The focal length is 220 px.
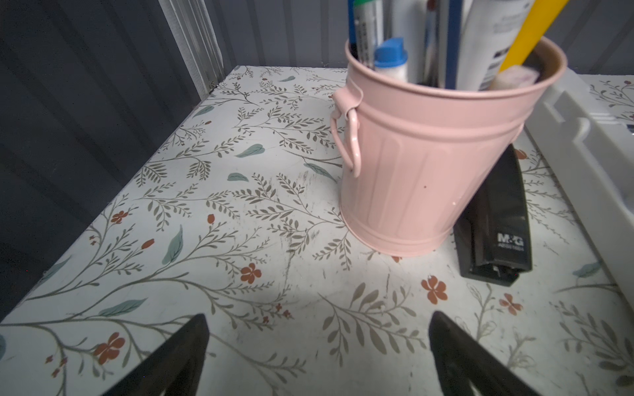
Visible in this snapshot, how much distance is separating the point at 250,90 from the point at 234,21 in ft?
0.402

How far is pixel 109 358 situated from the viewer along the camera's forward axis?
0.435 feet

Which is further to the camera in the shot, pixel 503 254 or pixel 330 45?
pixel 330 45

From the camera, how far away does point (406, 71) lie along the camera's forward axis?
0.085m

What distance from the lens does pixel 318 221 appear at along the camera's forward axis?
0.185 meters

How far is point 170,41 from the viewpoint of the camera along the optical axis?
0.344 meters

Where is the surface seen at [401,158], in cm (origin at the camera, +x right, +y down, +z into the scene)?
(4.0, -1.7, 10.4)

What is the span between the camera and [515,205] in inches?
5.41

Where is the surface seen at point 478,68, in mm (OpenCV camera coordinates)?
(59, -44, 80)

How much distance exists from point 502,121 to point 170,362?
0.144 m

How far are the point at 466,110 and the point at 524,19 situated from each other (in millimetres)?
28

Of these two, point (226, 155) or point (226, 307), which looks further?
point (226, 155)

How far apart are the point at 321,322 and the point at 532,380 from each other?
0.379ft

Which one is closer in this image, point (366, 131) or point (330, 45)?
point (366, 131)

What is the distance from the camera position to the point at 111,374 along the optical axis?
0.420 feet

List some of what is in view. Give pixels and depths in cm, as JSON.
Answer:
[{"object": "pink pen bucket", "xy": [429, 164], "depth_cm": 10.2}, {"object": "floral table", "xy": [212, 192], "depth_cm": 21.1}]

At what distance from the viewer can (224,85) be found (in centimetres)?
35.2

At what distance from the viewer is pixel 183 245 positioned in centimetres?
17.8
